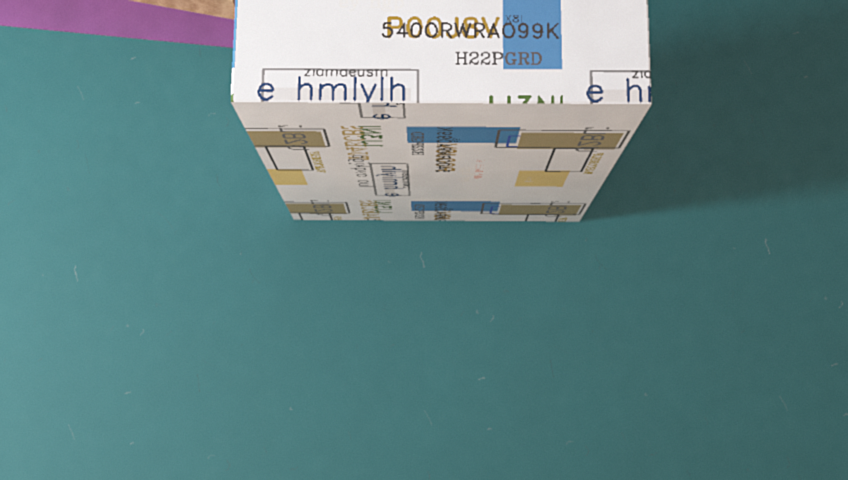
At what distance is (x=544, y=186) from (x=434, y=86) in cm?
14.7

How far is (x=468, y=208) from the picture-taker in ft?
2.060

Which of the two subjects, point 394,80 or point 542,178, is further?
point 542,178

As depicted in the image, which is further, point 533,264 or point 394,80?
point 533,264

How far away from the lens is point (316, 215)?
648 millimetres

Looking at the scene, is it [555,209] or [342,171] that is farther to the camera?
[555,209]

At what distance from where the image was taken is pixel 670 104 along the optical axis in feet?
2.214

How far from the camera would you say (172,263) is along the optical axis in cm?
65.5

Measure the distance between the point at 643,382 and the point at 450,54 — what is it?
27.5 centimetres

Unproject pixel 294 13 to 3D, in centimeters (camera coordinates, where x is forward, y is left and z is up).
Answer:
(45.5, 5.4, 9.5)

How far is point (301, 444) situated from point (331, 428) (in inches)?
0.77

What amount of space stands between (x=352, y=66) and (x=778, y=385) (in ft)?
1.125

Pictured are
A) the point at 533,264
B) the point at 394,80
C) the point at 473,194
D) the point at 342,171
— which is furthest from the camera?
the point at 533,264

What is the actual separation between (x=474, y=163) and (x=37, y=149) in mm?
297

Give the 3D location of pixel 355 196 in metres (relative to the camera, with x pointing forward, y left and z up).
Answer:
(0.602, 0.038, 0.024)

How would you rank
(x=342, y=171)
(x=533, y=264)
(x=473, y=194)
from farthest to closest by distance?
(x=533, y=264) → (x=473, y=194) → (x=342, y=171)

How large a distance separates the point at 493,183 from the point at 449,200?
0.044 meters

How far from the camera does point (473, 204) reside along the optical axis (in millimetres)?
618

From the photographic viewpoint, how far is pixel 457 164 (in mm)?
537

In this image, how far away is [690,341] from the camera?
644 millimetres

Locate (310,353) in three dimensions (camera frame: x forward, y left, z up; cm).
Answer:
(64.3, 6.7, -6.7)

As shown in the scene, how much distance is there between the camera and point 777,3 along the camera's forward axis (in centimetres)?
68.8

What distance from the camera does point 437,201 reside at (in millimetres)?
612
